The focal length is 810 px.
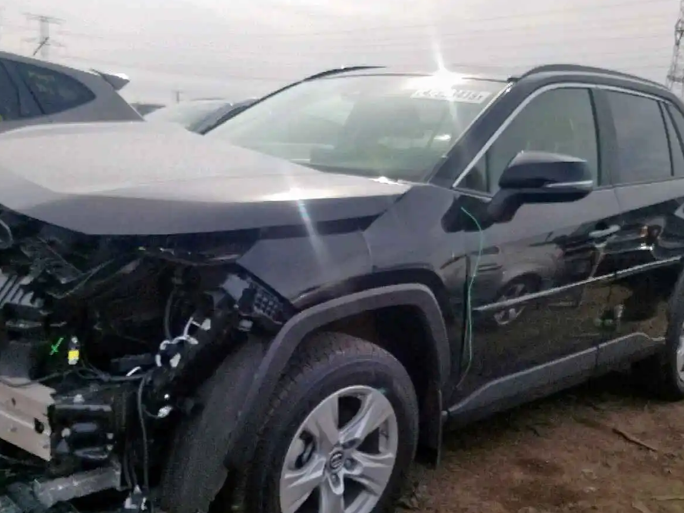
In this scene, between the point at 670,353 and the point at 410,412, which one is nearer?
the point at 410,412

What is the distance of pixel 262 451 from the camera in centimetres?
244

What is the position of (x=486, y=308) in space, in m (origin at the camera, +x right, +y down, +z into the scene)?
(0.57, 0.20, 3.17)

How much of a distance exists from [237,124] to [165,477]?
7.16ft

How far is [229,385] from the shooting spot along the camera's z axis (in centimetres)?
236

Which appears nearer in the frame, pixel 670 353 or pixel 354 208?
pixel 354 208

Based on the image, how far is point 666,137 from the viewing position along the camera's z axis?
450cm

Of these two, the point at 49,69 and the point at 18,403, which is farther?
the point at 49,69

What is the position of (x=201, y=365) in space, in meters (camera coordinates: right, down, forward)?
(-0.42, 0.32, 2.38)

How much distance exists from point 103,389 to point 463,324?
1.40 m

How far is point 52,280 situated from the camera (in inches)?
95.2

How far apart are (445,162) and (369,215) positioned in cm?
54

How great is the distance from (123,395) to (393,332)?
1.11m

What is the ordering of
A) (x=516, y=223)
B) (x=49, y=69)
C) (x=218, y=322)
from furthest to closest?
(x=49, y=69) → (x=516, y=223) → (x=218, y=322)

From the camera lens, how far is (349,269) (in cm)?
261

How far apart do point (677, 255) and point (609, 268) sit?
0.82m

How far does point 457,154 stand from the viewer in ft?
10.4

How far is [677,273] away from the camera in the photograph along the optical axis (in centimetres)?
447

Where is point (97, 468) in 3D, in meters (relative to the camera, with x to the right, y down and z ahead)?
(-0.71, 0.61, 2.32)

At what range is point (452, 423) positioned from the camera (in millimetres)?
3235

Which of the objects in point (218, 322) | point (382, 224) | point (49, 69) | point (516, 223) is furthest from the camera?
point (49, 69)

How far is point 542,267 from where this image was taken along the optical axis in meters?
3.39

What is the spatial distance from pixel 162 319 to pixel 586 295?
208cm
